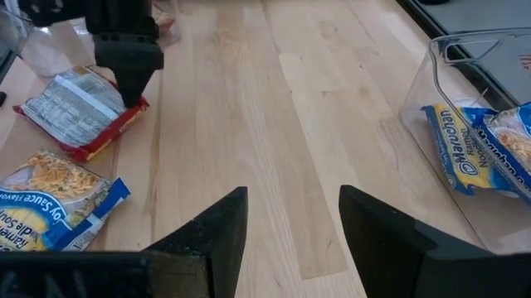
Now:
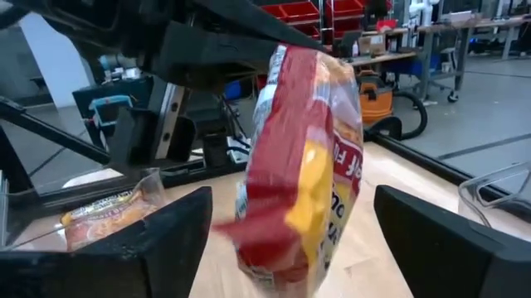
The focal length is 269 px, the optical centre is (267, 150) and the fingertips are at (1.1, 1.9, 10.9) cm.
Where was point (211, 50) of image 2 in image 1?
out of view
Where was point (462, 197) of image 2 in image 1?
[430, 49]
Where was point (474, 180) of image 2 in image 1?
[448, 37]
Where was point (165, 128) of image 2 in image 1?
out of view
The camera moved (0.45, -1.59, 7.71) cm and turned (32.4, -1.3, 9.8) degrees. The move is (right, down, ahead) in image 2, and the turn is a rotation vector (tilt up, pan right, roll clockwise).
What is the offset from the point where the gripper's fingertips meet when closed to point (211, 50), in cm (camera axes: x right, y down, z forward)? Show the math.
Same point in image 1: out of view, so can't triangulate
Estimated depth ≈ 13.7 cm
Right of the camera = (x - centre x) · depth / focal length = (211 - 267) · 13.7 / 269 = -2.9 cm
Down from the camera = (y - centre y) · depth / focal length = (50 - 150) · 13.7 / 269 = -5.1 cm
Offset = (right, down, depth) - fingertips = (-2.9, -5.1, 13.7) - (1.1, 1.9, 10.9) = (-4.0, -7.0, 2.8) cm
Between the fingers? no
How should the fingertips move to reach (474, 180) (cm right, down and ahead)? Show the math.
Same point in image 1: (448, 37)
Lens distortion: small
With the camera's turn undone = (448, 37) rotated by (-32.4, 1.3, -9.8) degrees = (432, 167)
Disparity in x = 432 - 474 = -42 px
Pixels from centre = 432 - 267 = 165 px
Depth = (focal length · move right - pixels from centre · move ahead) / disparity = (269 · 0.45 - 165 · 7.71) / (-42) = (121.05 - 1272.15) / (-42) = -1151.1 / (-42) = 27.4 cm
Right of the camera ≈ 21.4 cm
Down from the camera ≈ 3.1 cm
Offset = (right, down, depth) - fingertips = (21.4, 3.1, 27.4) - (1.1, 1.9, 10.9) = (20.3, 1.2, 16.5) cm
Between the fingers? no
